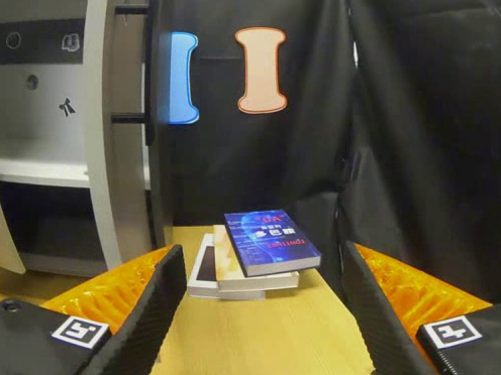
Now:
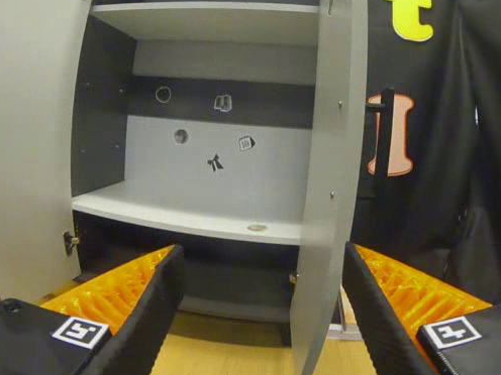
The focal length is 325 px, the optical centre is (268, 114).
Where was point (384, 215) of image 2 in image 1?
[258, 157]
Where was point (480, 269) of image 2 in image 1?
[373, 214]
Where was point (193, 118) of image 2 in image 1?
[42, 62]
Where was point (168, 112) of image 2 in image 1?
[19, 58]
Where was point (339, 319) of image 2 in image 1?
[212, 275]
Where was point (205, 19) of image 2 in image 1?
out of view
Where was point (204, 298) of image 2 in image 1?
[66, 254]
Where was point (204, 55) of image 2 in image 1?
out of view
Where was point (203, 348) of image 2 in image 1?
hidden
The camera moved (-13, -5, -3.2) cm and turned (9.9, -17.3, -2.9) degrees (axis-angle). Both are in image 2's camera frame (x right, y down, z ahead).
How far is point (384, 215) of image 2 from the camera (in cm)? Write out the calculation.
Match in image 1: (258, 157)
Lens distortion: too large to triangulate
Estimated depth: about 110.6 cm
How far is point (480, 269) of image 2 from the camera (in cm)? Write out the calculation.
Match in image 1: (373, 214)
Lens distortion: too large to triangulate
Estimated depth: about 84.7 cm
